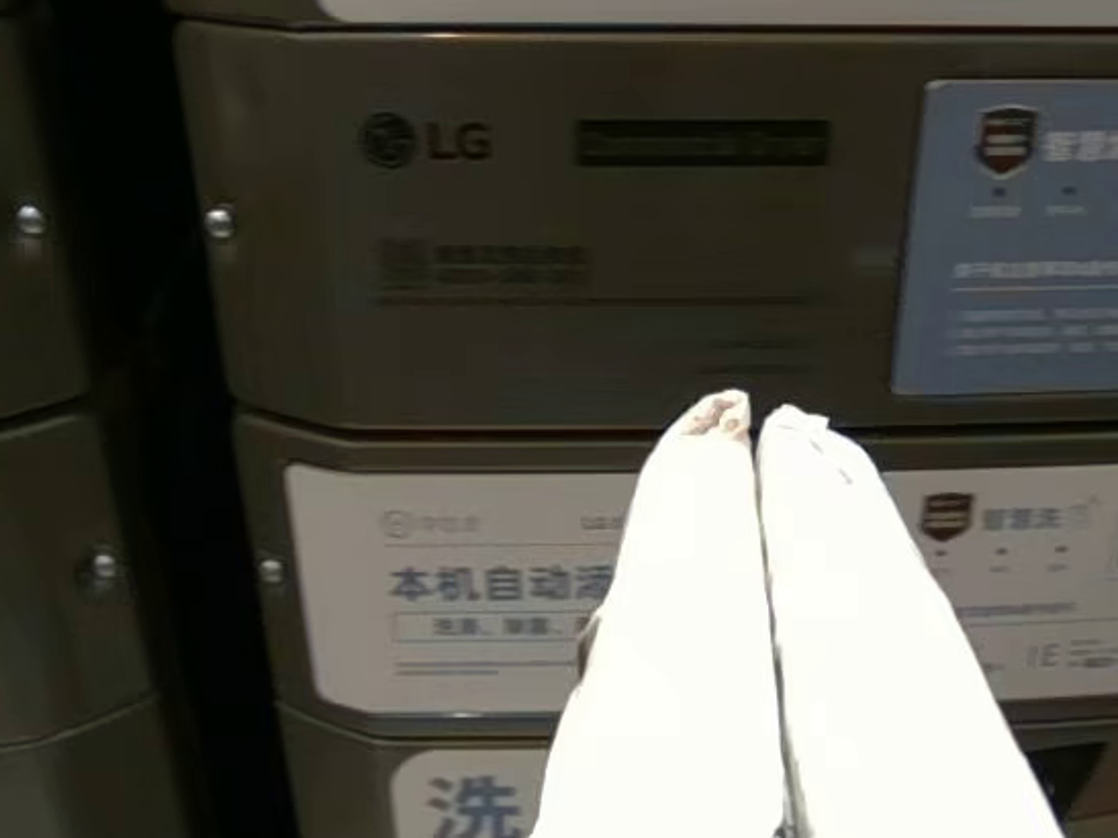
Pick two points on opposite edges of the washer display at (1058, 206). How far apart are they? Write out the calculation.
True span ≈ 12.7 cm
Endpoints: (1058, 40), (1058, 420)
Apparent span = 420 − 40 = 380 px
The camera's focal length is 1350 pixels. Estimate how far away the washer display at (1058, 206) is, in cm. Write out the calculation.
Distance from the camera = focal length × true span / apparent span = 1350 × 12.7 / 380 = 45.1 cm
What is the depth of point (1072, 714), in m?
0.536
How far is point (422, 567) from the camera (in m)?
0.484
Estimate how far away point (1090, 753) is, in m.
0.562
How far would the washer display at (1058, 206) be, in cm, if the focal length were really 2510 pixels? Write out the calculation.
Distance from the camera = focal length × true span / apparent span = 2510 × 12.7 / 380 = 83.9 cm
